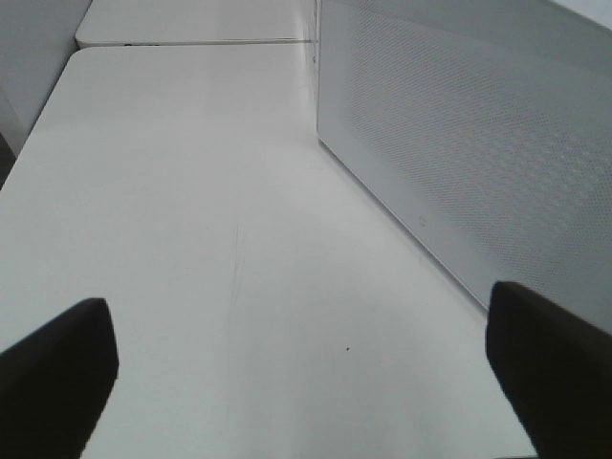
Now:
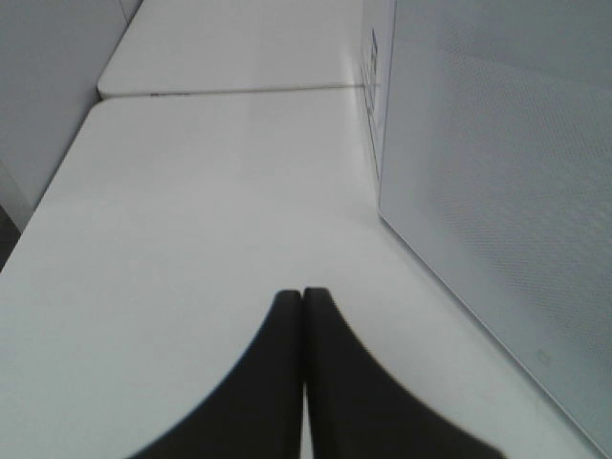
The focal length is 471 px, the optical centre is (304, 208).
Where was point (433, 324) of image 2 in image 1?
[353, 212]
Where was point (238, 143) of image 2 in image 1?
[203, 85]
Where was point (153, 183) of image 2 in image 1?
[131, 115]
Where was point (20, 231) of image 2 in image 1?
[15, 156]
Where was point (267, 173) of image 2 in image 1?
[228, 109]
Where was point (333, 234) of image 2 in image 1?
[281, 153]
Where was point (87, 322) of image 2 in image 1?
[84, 215]
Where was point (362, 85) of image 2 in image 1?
[310, 40]
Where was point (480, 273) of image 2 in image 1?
[384, 170]
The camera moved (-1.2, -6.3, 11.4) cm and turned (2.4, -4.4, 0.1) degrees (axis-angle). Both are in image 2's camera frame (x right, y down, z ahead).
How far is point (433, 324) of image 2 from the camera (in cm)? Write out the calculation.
In image 1: (353, 212)
Lens distortion: small
Corrected for the turn = (353, 212) rotated by (-2.4, 4.4, -0.1) degrees = (390, 232)
Shift in y = 232 - 324 = -92 px
Pixels from centre = 232 - 208 = 24 px
Depth = (focal length × move down - pixels from centre × move ahead) / shift = (471 × (-6.3) - 24 × 11.4) / (-92) = (-2967.3 - 273.6) / (-92) = -3240.9 / (-92) = 35.2 cm
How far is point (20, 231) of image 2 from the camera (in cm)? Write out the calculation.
In image 1: (15, 156)
Lens distortion: small
Corrected for the turn = (15, 156) rotated by (-2.4, 4.4, -0.1) degrees = (63, 178)
Shift in y = 178 - 231 = -53 px
Pixels from centre = 178 - 208 = -30 px
Depth = (focal length × move down - pixels from centre × move ahead) / shift = (471 × (-6.3) - (-30) × 11.4) / (-53) = (-2967.3 - (-342)) / (-53) = -2625.3 / (-53) = 49.5 cm
